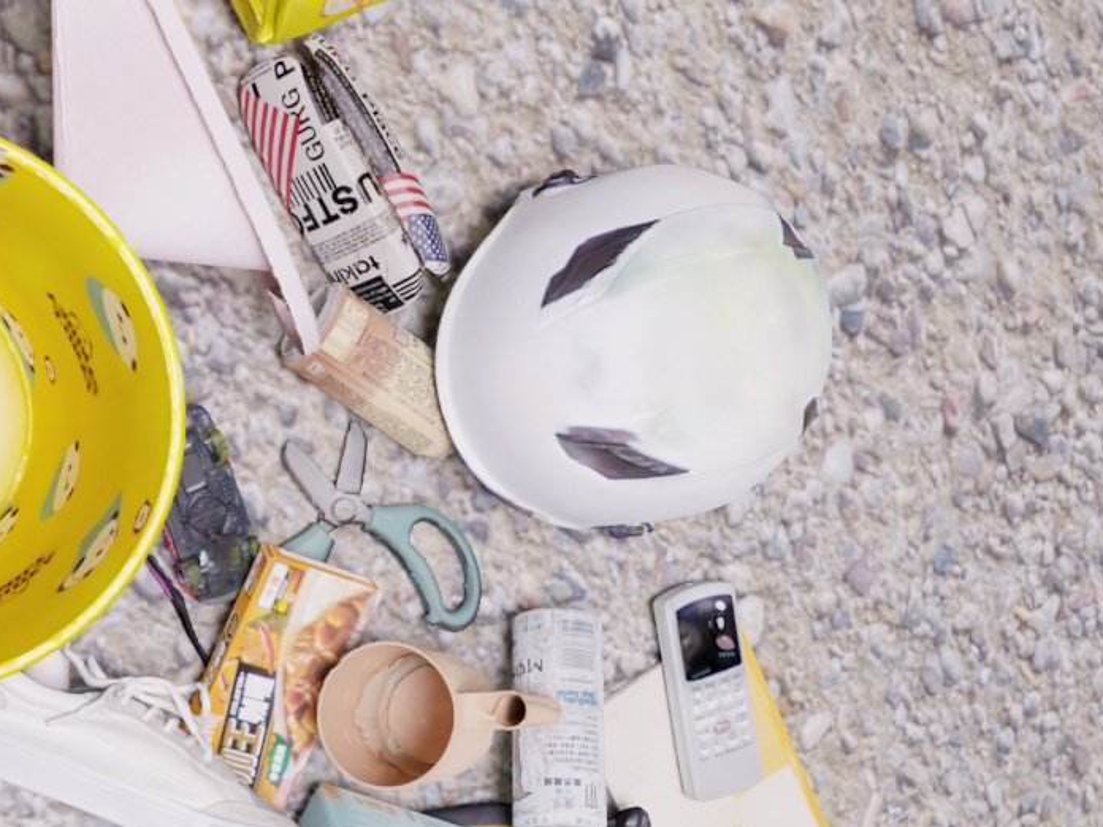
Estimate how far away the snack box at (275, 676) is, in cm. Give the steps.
Edges: (330, 564), (238, 781)
Physical span: about 14.0 cm
Apparent span = sqrt((330 - 238)^2 + (781 - 564)^2) = 236 px
Focal length: about 1450 px
Depth = focal length * physical span / apparent span = 1450 * 14.0 / 236 = 86.0 cm
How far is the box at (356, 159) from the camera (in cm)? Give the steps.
Edges: (273, 58), (413, 301)
Physical span: about 16.6 cm
Apparent span = sqrt((413 - 273)^2 + (301 - 58)^2) = 280 px
Depth = focal length * physical span / apparent span = 1450 * 16.6 / 280 = 86.0 cm
